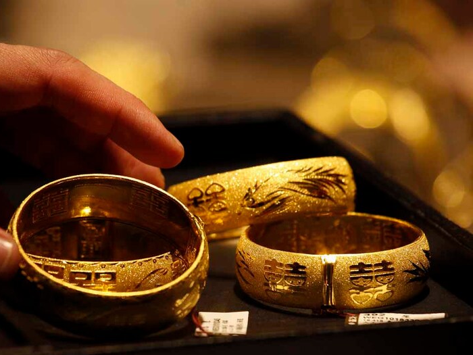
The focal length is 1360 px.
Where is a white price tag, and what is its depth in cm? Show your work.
Pixel: (389, 318)
Opposite edges: (346, 320), (446, 315)
Span in pixels = sqrt((446 - 346)^2 + (320 - 315)^2) = 100 px
Real span: about 3.3 cm
Depth = focal length * real span / span in pixels = 1360 * 3.3 / 100 = 44.9 cm
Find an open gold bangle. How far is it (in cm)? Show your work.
Pixel: (109, 255)
Opposite edges: (9, 232), (205, 275)
Span in pixels = sqrt((205 - 9)^2 + (275 - 232)^2) = 201 px
Real span: about 6.8 cm
Depth = focal length * real span / span in pixels = 1360 * 6.8 / 201 = 46.0 cm
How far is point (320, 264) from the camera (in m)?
0.453
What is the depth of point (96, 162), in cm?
51.9
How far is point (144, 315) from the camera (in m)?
0.415
